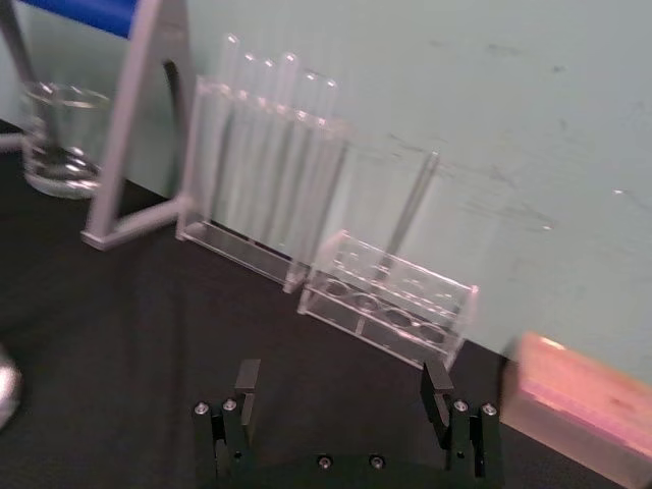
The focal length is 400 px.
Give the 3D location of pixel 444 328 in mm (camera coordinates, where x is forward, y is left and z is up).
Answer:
(436, -132, -91)

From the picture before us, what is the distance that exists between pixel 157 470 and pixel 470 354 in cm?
32.1

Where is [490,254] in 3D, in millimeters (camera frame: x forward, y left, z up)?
(413, -173, -10)

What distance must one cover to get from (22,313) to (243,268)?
0.206 meters

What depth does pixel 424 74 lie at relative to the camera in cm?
38.2

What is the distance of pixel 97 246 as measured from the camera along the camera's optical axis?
412 millimetres

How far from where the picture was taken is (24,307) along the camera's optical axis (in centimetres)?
32.1

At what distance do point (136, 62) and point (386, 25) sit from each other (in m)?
0.239

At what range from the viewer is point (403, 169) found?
42.0 centimetres

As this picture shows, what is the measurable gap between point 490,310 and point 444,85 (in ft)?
0.782

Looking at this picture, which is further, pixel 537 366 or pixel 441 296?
pixel 441 296

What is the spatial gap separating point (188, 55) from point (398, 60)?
21.8 centimetres

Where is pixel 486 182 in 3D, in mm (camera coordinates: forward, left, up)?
(392, -160, 61)

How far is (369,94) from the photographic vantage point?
1.343 feet

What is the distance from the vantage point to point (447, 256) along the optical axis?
432mm

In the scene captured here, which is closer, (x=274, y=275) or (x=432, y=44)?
(x=432, y=44)

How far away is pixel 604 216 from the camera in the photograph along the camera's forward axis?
360mm

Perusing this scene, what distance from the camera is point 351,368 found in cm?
36.4

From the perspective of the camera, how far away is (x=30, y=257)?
0.375 m

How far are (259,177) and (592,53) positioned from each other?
1.149 feet
